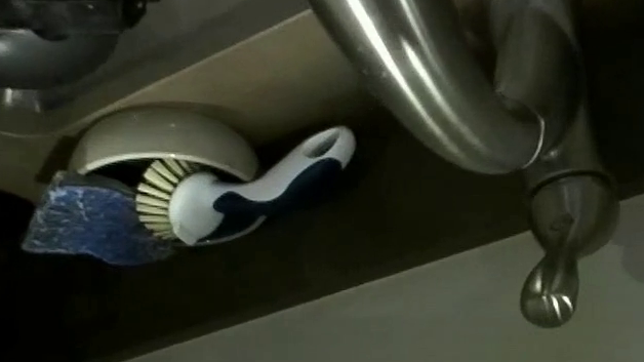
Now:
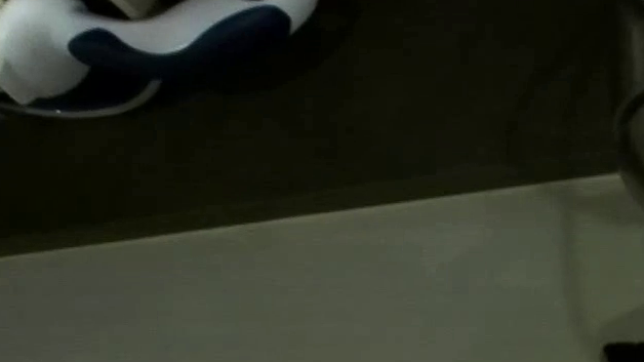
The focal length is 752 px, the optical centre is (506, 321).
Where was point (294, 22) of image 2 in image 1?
[343, 162]
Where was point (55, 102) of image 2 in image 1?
[207, 237]
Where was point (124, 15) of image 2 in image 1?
[242, 180]
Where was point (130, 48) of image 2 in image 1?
[249, 200]
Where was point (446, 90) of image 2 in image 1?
[447, 183]
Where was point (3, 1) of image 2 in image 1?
[174, 187]
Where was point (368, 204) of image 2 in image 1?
[409, 267]
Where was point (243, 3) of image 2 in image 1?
[311, 160]
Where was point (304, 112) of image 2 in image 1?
[359, 213]
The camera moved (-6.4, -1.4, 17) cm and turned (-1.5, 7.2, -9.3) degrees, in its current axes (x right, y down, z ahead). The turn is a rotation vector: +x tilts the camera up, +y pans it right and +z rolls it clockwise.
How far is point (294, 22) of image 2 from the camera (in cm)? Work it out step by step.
Same point in image 1: (343, 162)
Lens distortion: small
Without the rotation = (343, 162) rotated by (1.5, -7.2, 9.3) degrees = (271, 102)
Disparity in y = 102 - 22 = 80 px
Pixels from centre = 102 - 321 = -219 px
Depth = (focal length * move down - pixels from centre * move ahead) / disparity = (752 * (-1.4) - (-219) * 17) / 80 = (-1052.8 - (-3723)) / 80 = 2670.2 / 80 = 33.4 cm
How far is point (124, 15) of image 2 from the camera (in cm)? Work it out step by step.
Same point in image 1: (242, 180)
Lens distortion: small
Without the rotation = (242, 180) rotated by (1.5, -7.2, 9.3) degrees = (159, 100)
Disparity in y = 100 - 15 = 85 px
Pixels from centre = 100 - 321 = -221 px
Depth = (focal length * move down - pixels from centre * move ahead) / disparity = (752 * (-1.4) - (-221) * 17) / 85 = (-1052.8 - (-3757)) / 85 = 2704.2 / 85 = 31.8 cm
